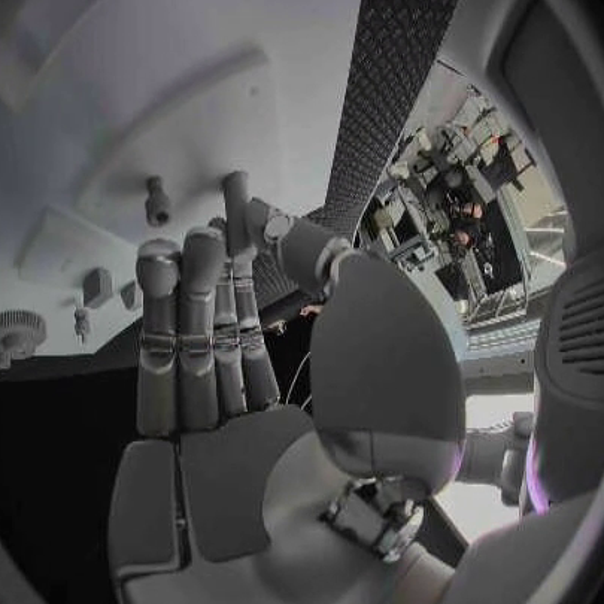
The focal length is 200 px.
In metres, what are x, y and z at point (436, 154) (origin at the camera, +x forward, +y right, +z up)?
(1.957, 1.733, 1.455)

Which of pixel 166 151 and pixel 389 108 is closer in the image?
pixel 166 151

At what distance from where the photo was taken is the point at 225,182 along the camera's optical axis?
0.355 feet

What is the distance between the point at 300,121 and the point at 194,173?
0.226ft

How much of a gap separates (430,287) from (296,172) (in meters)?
3.420

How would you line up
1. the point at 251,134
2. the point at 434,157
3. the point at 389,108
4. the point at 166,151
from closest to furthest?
the point at 166,151, the point at 251,134, the point at 389,108, the point at 434,157

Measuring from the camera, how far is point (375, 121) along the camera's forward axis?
139 mm

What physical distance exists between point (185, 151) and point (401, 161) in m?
2.625

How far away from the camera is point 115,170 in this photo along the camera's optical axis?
5.9 cm

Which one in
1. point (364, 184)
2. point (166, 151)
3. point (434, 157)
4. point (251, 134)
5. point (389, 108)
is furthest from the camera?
point (434, 157)

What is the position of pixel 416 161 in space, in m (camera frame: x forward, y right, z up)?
(2.204, 1.578, 1.477)

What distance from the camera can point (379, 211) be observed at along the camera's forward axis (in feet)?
4.214

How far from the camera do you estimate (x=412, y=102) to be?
132mm

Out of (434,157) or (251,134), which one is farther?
(434,157)

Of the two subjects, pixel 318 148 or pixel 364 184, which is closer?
pixel 318 148

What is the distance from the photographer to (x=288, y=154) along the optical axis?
0.124m

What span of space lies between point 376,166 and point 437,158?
2.714 metres

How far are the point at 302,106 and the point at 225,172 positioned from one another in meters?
0.056

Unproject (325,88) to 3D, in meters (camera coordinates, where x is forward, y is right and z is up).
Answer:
(0.091, 0.016, 0.099)

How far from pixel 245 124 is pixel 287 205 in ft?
0.319

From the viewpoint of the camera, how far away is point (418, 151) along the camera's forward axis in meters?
2.003

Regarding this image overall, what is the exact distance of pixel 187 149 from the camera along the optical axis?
0.251 feet

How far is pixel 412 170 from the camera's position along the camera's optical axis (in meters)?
2.305
